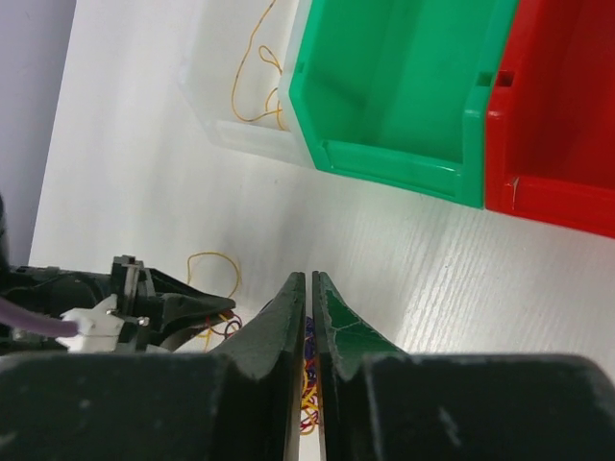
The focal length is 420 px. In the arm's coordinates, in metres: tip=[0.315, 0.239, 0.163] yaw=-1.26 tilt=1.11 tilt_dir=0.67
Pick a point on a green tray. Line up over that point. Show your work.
Green tray: pixel (399, 61)
Spot straight below the gripper: (445, 277)
Offset right in the image ≈ -0.025 m
Offset up in the image ≈ 0.154 m
Image right, in the arm's axes = (cos(yaw), sin(yaw)) = (cos(-1.26), sin(-1.26)) = (0.306, -0.952)
Image up, in the arm's axes = (-sin(yaw), cos(yaw)) = (0.952, 0.306)
Move = offset right · image right + offset up · image up = -0.025 · (0.306, -0.952) + 0.154 · (0.952, 0.306) = (0.139, 0.071) m
Target = tip + move = (0.315, 0.239) + (0.139, 0.071) = (0.454, 0.310) m
Distance to move = √(0.139² + 0.071²) = 0.156 m
Lined up before the move (within 0.02 m)? 0.156 ≥ 0.02, so no
